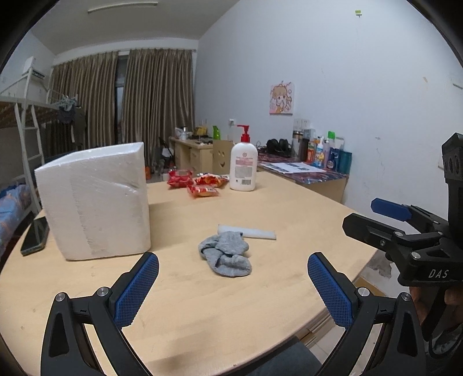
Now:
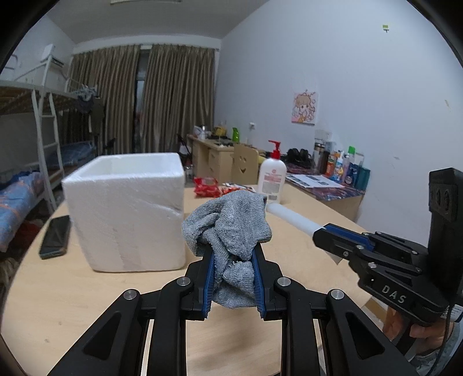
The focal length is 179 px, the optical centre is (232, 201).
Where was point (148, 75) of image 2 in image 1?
[127, 81]
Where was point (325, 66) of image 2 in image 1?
[299, 56]
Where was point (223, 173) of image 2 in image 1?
[205, 171]
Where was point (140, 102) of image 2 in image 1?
[121, 109]
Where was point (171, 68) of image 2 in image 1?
[149, 72]
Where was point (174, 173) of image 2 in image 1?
[129, 151]
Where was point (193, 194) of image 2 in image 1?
[167, 186]
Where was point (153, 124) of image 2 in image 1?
[134, 129]
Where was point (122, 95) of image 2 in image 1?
[103, 103]
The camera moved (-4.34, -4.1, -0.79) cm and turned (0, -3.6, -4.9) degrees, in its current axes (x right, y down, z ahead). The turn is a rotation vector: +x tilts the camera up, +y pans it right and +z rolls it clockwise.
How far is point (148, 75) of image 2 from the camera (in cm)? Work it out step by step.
Same point in image 1: (127, 81)
Lens distortion: too large to triangulate
Estimated depth ≈ 254.1 cm
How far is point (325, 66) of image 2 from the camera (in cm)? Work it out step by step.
Same point in image 1: (299, 56)
Lens distortion: too large to triangulate
Estimated depth ≈ 100.4 cm
